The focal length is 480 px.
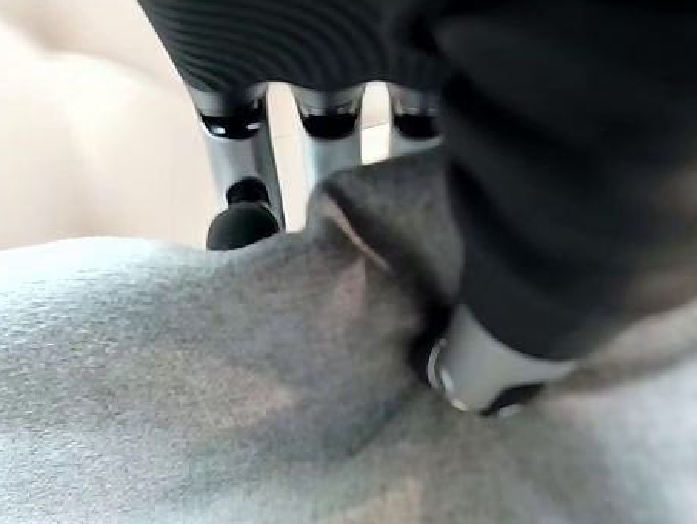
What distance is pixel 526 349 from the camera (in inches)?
2.90

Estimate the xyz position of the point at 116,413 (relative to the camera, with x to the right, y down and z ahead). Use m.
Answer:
(-0.048, 0.032, 0.106)

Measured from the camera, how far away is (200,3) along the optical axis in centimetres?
7.6

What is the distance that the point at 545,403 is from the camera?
9.9 centimetres

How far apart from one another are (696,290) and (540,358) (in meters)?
0.024

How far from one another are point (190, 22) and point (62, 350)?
0.069m

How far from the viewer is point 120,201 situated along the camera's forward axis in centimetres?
45.5

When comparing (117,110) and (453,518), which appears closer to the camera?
(453,518)

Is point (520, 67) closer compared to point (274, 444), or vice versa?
point (520, 67)

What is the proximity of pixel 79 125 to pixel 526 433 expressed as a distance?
45.0 cm

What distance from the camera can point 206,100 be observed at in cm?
11.1

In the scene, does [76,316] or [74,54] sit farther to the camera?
[74,54]

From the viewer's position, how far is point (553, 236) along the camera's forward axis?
6.0 cm

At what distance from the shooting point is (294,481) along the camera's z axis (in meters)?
0.105

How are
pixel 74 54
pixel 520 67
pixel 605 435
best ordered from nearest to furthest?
pixel 520 67 → pixel 605 435 → pixel 74 54

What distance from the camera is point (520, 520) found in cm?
9.1

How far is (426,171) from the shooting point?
100mm

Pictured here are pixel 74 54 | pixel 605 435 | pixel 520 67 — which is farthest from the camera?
pixel 74 54

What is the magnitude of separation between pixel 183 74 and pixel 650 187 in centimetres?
8.8

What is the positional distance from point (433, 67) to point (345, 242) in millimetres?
42

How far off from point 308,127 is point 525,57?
8.5cm

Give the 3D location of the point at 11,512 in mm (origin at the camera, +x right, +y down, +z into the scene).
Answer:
(-69, 52, 104)

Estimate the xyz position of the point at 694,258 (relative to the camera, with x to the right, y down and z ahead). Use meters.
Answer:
(0.045, -0.001, 0.057)
